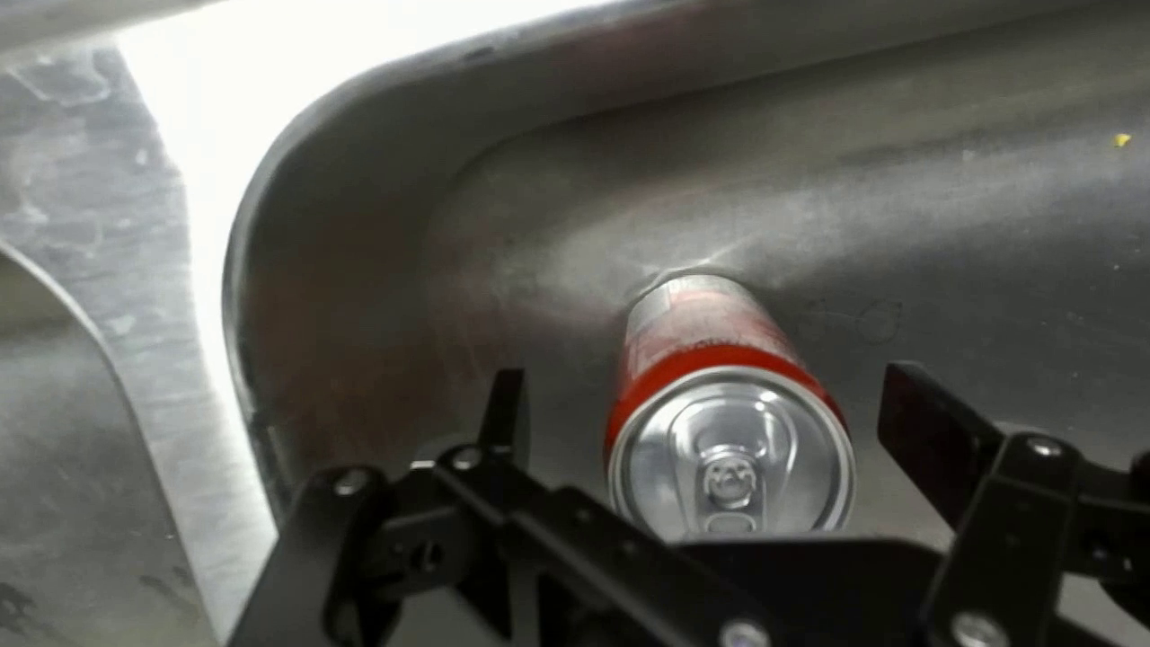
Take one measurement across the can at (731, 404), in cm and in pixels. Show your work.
True span: about 4.8 cm
Edge pixels: (611, 414), (829, 396)
Span in the image = sqrt((829 - 611)^2 + (414 - 396)^2) = 219 px
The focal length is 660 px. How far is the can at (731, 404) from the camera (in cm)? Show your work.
Depth = focal length * true span / span in the image = 660 * 4.8 / 219 = 14.5 cm
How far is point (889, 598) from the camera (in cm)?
8.3
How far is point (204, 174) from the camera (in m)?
0.119
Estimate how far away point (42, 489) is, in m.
0.286
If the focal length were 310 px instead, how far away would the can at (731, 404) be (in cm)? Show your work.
Depth = focal length * true span / span in the image = 310 * 4.8 / 219 = 6.8 cm
